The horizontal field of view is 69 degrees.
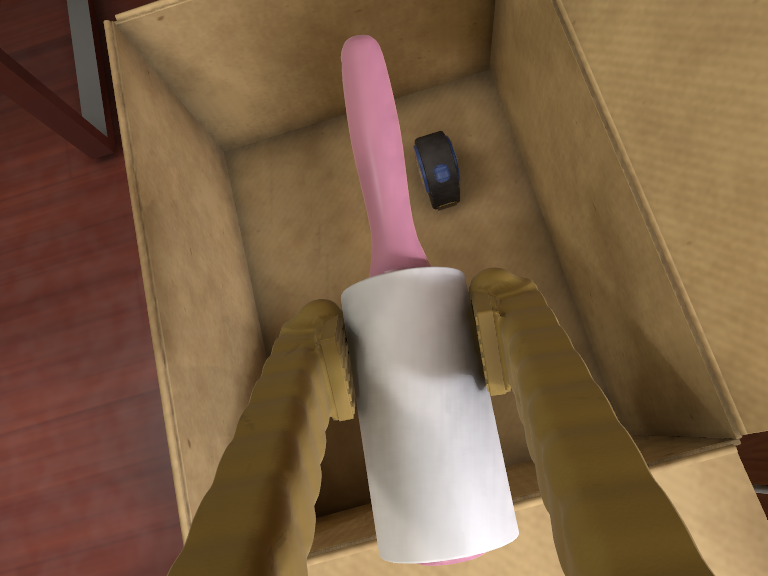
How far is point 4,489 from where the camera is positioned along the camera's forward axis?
3.492 ft

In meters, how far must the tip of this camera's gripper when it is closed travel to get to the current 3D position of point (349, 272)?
0.395

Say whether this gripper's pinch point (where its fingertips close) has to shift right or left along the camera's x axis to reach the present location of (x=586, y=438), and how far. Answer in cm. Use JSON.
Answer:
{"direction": "right", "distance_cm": 2.9}

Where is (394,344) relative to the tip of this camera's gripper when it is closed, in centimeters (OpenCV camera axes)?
(-0.8, 0.1, -3.1)

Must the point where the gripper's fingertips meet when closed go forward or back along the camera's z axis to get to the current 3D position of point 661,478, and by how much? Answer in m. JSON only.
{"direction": "forward", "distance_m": 0.094}

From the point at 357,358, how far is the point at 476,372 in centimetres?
4.5

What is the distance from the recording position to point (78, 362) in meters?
1.108

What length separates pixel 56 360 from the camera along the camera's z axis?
111.5cm

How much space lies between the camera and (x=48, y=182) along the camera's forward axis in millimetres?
1219

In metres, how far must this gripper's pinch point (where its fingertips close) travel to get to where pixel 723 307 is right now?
0.211

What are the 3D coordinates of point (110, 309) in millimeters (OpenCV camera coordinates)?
(-551, 43, 1127)

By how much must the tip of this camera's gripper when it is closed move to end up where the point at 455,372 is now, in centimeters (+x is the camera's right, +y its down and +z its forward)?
(1.4, 1.1, -3.3)

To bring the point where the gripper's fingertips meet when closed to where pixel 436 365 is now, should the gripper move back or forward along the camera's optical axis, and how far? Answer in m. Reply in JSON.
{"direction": "back", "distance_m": 0.034}

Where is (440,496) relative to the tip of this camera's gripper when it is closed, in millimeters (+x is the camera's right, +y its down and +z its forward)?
(7, 50, -46)

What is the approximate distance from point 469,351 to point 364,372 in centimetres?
4.0

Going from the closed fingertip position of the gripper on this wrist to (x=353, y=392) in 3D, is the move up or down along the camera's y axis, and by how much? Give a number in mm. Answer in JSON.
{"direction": "down", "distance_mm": 21}

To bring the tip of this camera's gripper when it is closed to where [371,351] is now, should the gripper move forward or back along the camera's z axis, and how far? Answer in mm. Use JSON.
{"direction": "back", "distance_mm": 27}

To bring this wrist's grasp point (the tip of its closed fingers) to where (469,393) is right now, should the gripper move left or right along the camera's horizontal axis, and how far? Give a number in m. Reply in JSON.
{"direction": "right", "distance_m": 0.019}

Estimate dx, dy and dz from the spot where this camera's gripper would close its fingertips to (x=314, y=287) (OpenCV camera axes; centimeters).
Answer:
(-8.9, -2.0, 39.1)

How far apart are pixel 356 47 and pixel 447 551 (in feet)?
0.672
